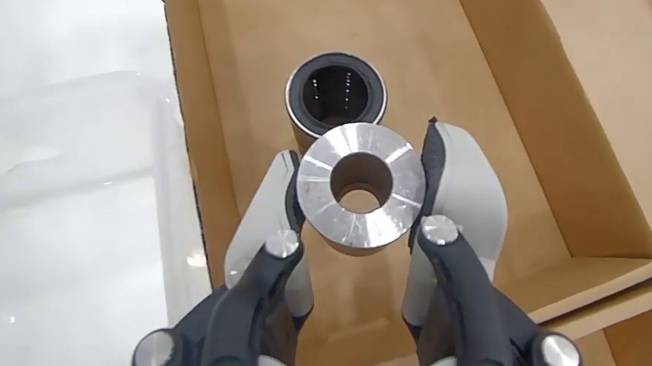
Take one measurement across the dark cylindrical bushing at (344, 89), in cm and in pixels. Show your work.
Actual span ≈ 5.0 cm
Endpoints: (286, 110), (380, 77)
Span in pixels = sqrt((380 - 286)^2 + (110 - 77)^2) = 100 px
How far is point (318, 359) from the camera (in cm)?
17.8
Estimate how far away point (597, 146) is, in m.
0.190
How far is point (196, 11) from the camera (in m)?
0.252
